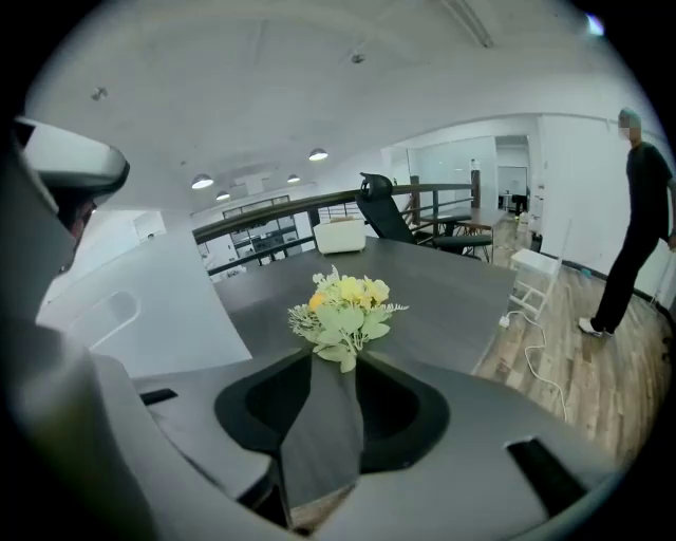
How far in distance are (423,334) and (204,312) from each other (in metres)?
0.325

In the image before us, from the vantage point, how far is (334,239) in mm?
648

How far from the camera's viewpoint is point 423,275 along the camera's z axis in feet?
1.360

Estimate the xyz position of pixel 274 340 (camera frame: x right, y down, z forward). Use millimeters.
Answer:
(-129, 139, 293)

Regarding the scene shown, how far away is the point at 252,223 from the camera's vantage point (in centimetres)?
71.8

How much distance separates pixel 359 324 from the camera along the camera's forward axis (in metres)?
0.225

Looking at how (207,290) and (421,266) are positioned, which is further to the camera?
(421,266)

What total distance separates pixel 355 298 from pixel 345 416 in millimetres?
171

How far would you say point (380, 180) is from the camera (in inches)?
34.84

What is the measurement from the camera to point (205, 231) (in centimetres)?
61.9

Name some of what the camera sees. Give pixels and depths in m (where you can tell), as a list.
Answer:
- bouquet (343, 312): 0.228 m
- person (639, 234)

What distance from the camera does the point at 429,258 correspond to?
0.498 m

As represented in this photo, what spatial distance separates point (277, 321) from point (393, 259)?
0.416 m

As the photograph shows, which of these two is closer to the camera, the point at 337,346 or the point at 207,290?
the point at 207,290

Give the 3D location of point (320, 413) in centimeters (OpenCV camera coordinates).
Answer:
(-2.3, 18.3, 16.5)

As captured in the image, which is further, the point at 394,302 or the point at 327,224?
the point at 327,224

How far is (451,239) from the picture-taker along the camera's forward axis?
0.564 m

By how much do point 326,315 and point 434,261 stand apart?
0.421 m
